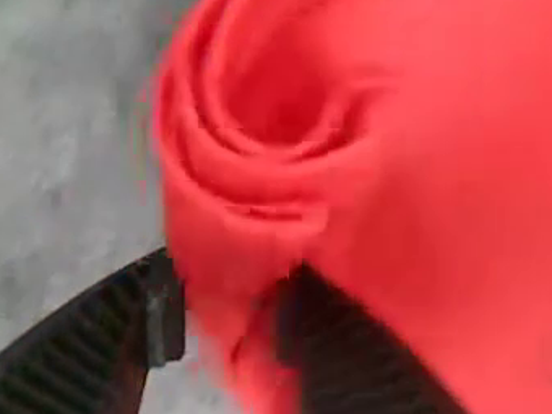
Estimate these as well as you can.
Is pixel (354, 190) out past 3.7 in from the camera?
yes
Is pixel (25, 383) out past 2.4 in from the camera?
yes
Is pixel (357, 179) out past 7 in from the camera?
no
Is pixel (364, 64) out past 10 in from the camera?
no
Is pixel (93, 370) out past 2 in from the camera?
yes
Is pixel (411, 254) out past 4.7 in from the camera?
yes
